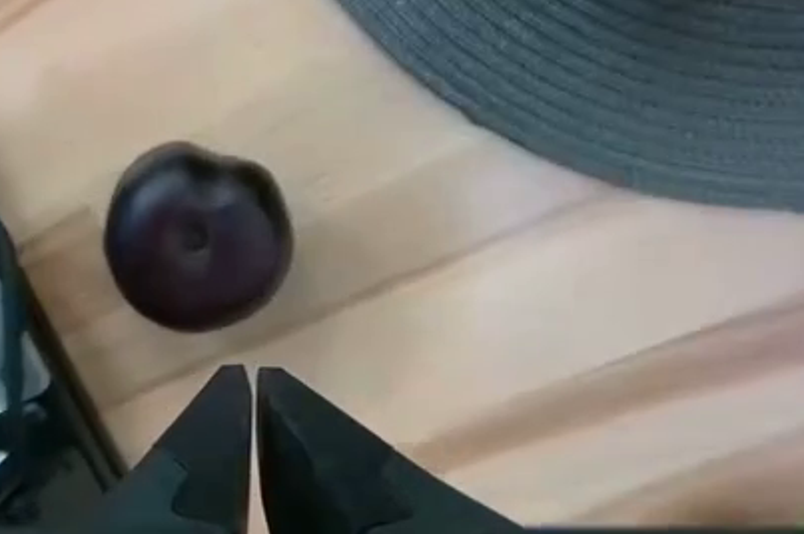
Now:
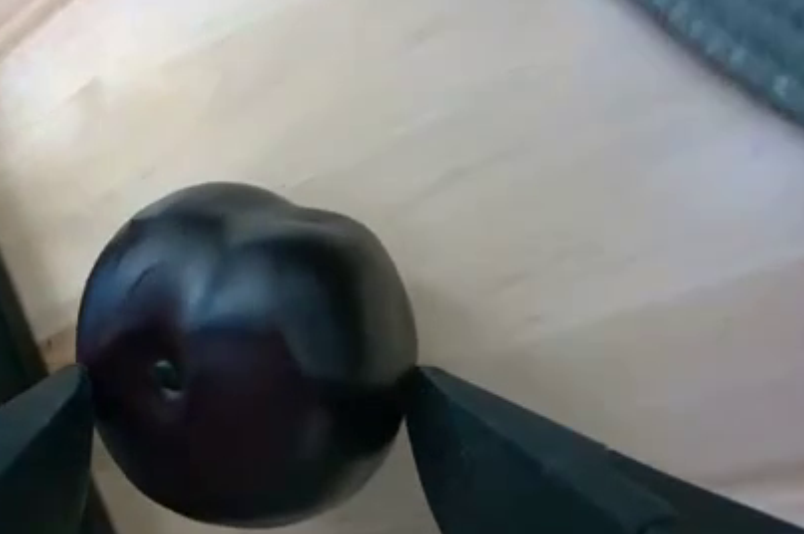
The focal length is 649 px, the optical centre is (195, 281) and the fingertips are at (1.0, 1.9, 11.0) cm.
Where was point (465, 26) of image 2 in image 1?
[282, 41]
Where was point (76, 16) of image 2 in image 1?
[36, 22]
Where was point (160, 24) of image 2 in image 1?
[97, 32]
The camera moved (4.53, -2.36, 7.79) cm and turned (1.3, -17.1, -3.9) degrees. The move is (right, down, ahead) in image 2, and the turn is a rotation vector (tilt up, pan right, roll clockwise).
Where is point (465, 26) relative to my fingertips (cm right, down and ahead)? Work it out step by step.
Same point in image 1: (282, 41)
Lens distortion: small
Without the rotation = (282, 41) rotated by (-1.3, 17.1, 3.9) degrees = (510, 50)
Disparity in x = 510 - 465 = 45 px
Pixels from centre = 510 - 195 = 315 px
Depth = (focal length · move right - pixels from centre · move ahead) / disparity = (649 · 4.53 - 315 · 7.79) / 45 = (2939.97 - 2453.85) / 45 = 486.12 / 45 = 10.8 cm
Right of the camera = (x - centre x) · depth / focal length = (465 - 195) · 10.8 / 649 = 4.5 cm
Down from the camera = (y - centre y) · depth / focal length = (26 - 281) · 10.8 / 649 = -4.2 cm
From the fingertips = (right, down, depth) - fingertips = (4.5, -4.2, 10.8) - (1.0, 1.9, 11.0) = (3.5, -6.1, -0.2) cm
Between the fingers? no
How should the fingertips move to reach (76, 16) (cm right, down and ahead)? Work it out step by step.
Same point in image 1: (36, 22)
Lens distortion: small
Without the rotation = (36, 22) rotated by (-1.3, 17.1, 3.9) degrees = (250, 41)
Disparity in x = 250 - 76 = 174 px
Pixels from centre = 250 - 195 = 55 px
Depth = (focal length · move right - pixels from centre · move ahead) / disparity = (649 · 4.53 - 55 · 7.79) / 174 = (2939.97 - 428.45) / 174 = 2511.52 / 174 = 14.4 cm
Right of the camera = (x - centre x) · depth / focal length = (76 - 195) · 14.4 / 649 = -2.6 cm
Down from the camera = (y - centre y) · depth / focal length = (16 - 281) · 14.4 / 649 = -5.9 cm
From the fingertips = (right, down, depth) - fingertips = (-2.6, -5.9, 14.4) - (1.0, 1.9, 11.0) = (-3.6, -7.8, 3.4) cm
Between the fingers? no
